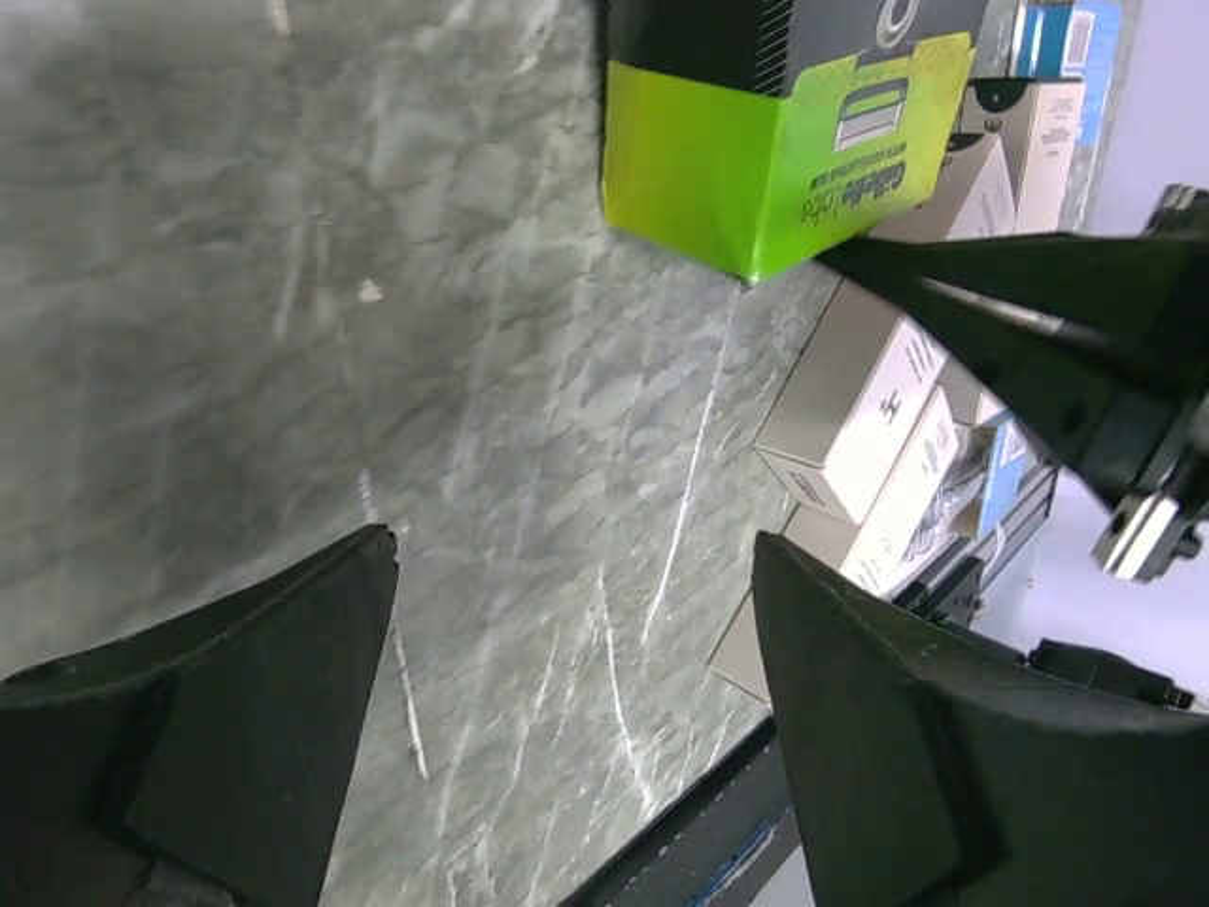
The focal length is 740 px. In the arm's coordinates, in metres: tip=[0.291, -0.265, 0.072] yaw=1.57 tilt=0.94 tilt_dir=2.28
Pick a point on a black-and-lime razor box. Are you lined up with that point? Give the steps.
Black-and-lime razor box: pixel (775, 127)
Spot straight below the gripper: (411, 472)
Error right in the picture ≈ 0.061 m
Error up in the picture ≈ 0.083 m
Picture right, in the arm's axes = (cos(yaw), sin(yaw)) = (cos(1.57), sin(1.57)) = (0.001, 1.000)
Picture up, in the arm's axes = (-sin(yaw), cos(yaw)) = (-1.000, 0.001)
Move = error right · picture right + error up · picture up = 0.061 · (0.001, 1.000) + 0.083 · (-1.000, 0.001) = (-0.083, 0.061) m
New position = tip + move = (0.291, -0.265) + (-0.083, 0.061) = (0.208, -0.204) m
Length of the move = √((-0.083)² + 0.061²) = 0.103 m
Lined up (within 0.02 m)? 0.103 ≥ 0.02, so no
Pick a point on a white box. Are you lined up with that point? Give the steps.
White box: pixel (862, 552)
Spot straight below the gripper: (411, 472)
Error right in the picture ≈ 0.202 m
Error up in the picture ≈ -0.079 m
Picture right, in the arm's axes = (cos(yaw), sin(yaw)) = (cos(1.57), sin(1.57)) = (0.001, 1.000)
Picture up, in the arm's axes = (-sin(yaw), cos(yaw)) = (-1.000, 0.001)
Move = error right · picture right + error up · picture up = 0.202 · (0.001, 1.000) + (-0.079) · (-1.000, 0.001) = (0.079, 0.202) m
New position = tip + move = (0.291, -0.265) + (0.079, 0.202) = (0.370, -0.063) m
Length of the move = √(0.079² + 0.202²) = 0.217 m
Lined up (within 0.02 m)? 0.217 ≥ 0.02, so no
